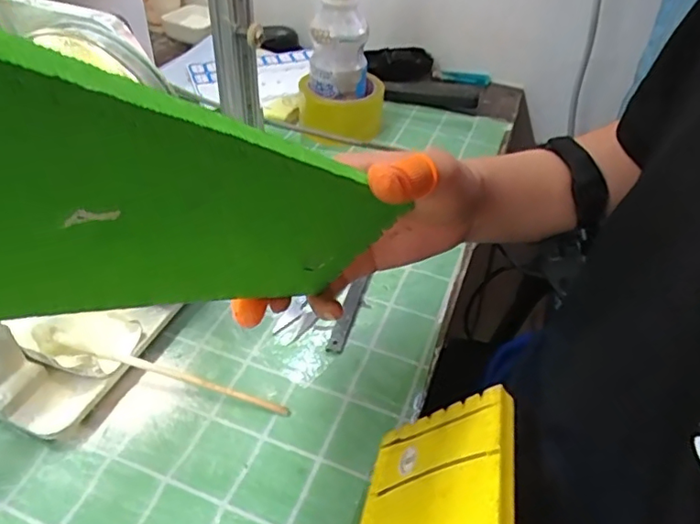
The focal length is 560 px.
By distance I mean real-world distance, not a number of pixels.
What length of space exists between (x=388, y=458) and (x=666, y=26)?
0.568 metres

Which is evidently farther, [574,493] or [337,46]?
[337,46]

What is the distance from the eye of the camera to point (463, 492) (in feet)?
0.801

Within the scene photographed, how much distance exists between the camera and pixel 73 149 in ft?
0.416

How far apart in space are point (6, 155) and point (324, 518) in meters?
0.269

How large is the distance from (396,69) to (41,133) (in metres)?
0.669

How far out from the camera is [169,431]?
0.353 m

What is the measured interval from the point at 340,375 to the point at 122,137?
11.21 inches

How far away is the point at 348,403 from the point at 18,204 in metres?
0.278

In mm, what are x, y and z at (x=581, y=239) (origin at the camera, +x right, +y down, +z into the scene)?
(159, -15, 383)

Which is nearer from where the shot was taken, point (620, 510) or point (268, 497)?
point (620, 510)

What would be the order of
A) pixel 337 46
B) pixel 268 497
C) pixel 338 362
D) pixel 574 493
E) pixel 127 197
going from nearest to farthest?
pixel 127 197 < pixel 574 493 < pixel 268 497 < pixel 338 362 < pixel 337 46

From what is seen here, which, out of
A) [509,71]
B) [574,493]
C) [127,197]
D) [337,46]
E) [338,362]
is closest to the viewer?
[127,197]

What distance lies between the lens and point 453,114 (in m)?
0.687

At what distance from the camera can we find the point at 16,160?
0.119 metres

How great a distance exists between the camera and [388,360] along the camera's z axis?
405 mm

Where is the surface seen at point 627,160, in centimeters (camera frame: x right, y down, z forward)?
(20.1, -7.3, 40.3)

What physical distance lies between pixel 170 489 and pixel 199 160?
0.774 feet

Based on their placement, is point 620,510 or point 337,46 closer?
point 620,510

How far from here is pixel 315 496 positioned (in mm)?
327

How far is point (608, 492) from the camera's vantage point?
10.06 inches

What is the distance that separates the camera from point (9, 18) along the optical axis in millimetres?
319

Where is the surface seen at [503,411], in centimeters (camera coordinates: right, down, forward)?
(7.4, 7.3, 26.9)
